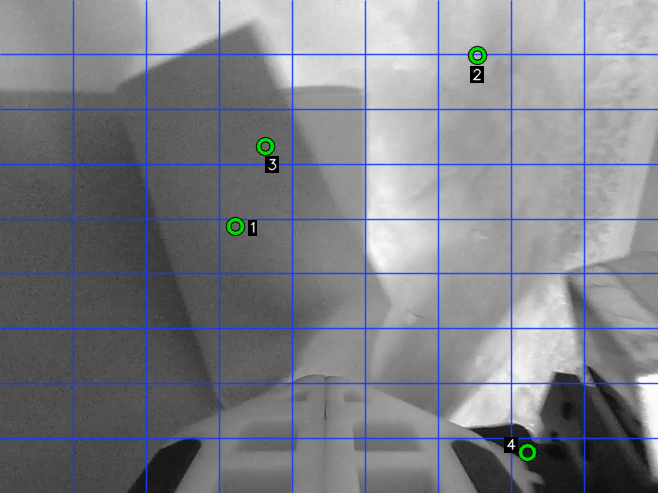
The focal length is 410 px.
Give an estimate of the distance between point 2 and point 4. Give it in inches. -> 5.3 inches
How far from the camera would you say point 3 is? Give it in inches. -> 3.3 inches
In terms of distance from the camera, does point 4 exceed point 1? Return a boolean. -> true
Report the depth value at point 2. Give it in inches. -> 5.6 inches
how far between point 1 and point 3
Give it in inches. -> 0.7 inches
